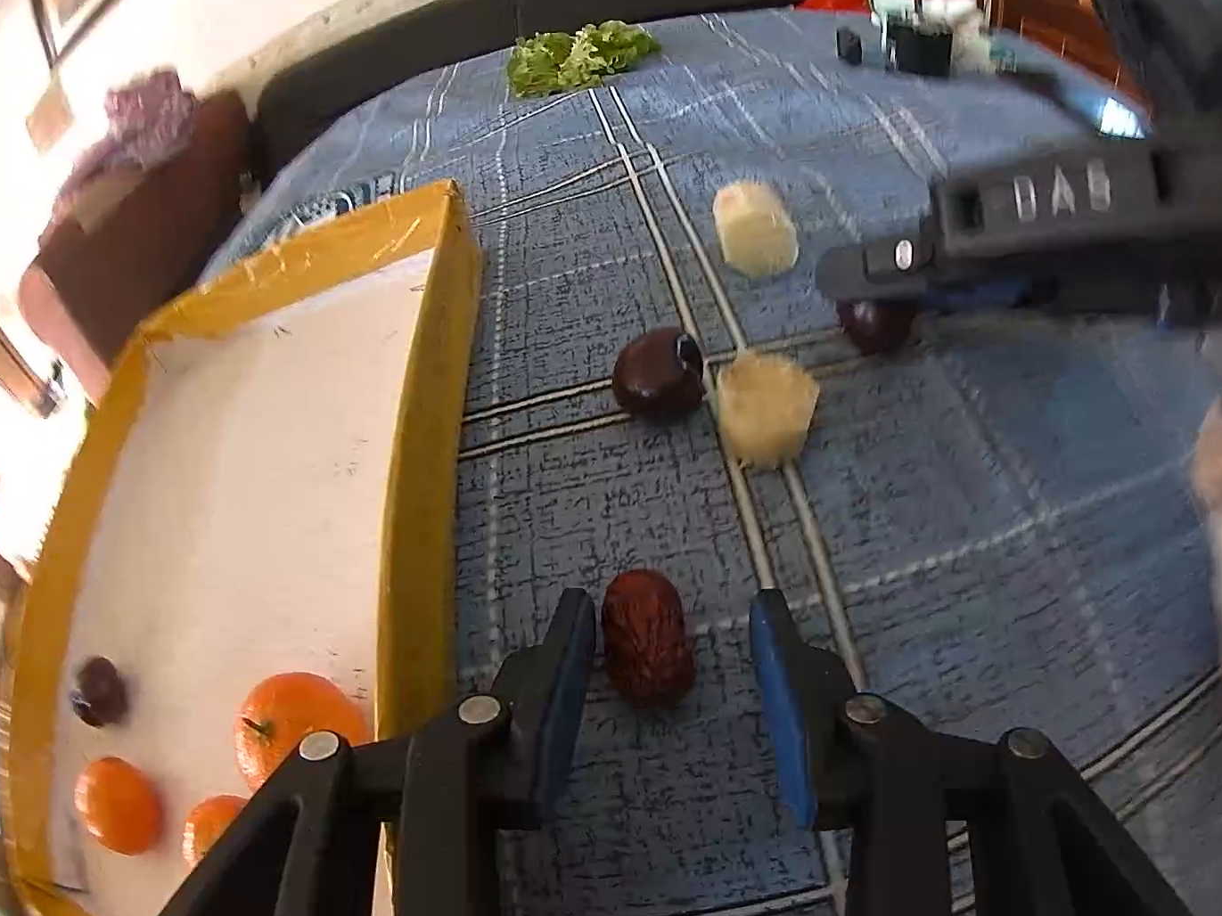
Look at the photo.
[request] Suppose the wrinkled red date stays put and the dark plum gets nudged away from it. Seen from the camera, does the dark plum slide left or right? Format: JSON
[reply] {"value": "right"}
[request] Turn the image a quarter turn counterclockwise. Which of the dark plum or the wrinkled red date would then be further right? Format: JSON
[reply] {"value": "the wrinkled red date"}
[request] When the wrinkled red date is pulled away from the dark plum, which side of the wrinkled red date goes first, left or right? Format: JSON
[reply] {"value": "left"}
